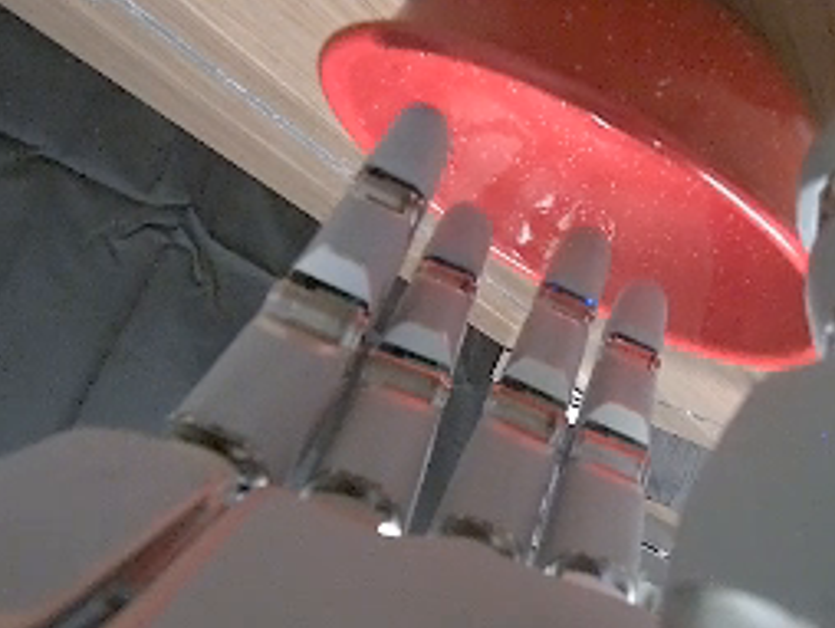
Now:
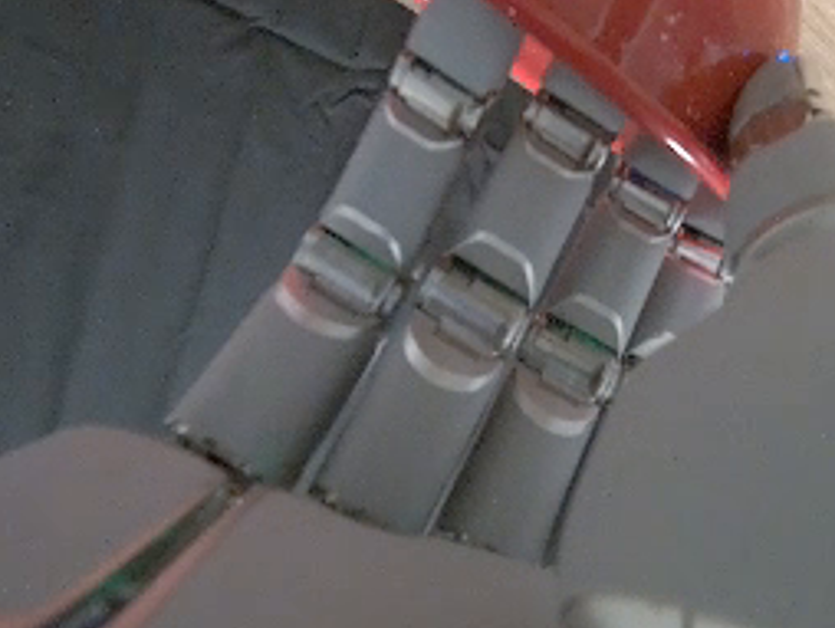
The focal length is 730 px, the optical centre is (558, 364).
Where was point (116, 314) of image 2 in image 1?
out of view
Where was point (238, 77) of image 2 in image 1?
[12, 205]
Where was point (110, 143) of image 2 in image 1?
out of view
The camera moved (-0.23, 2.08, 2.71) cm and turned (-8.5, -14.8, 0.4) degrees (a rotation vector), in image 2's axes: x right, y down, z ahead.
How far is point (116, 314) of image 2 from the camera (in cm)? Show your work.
Match in image 1: out of view, so can't triangulate
Estimated depth ≈ 68.8 cm
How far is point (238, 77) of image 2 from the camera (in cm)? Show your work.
Match in image 1: (12, 205)
Lens distortion: small, but non-square pixels can throw off triangulation
Estimated depth ≈ 67.0 cm
